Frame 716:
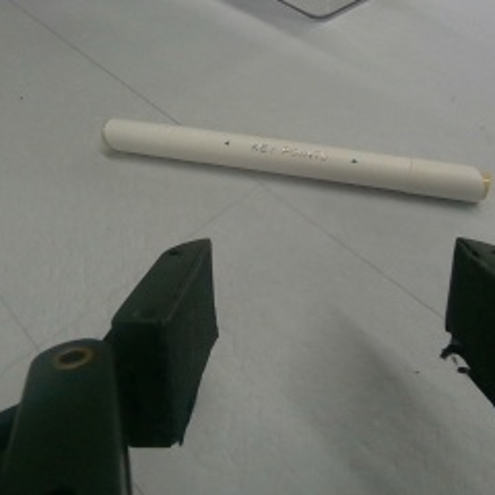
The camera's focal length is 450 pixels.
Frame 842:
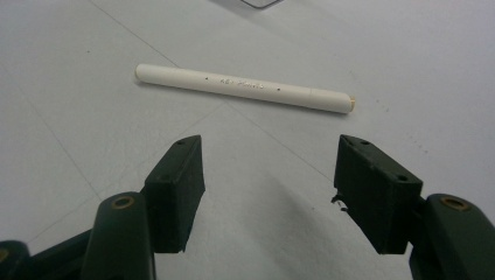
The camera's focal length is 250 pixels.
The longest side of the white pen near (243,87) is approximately 14.5 centimeters.
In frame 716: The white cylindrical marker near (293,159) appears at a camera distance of 16.5 centimeters.
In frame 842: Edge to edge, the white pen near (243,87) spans 1.2 centimeters.
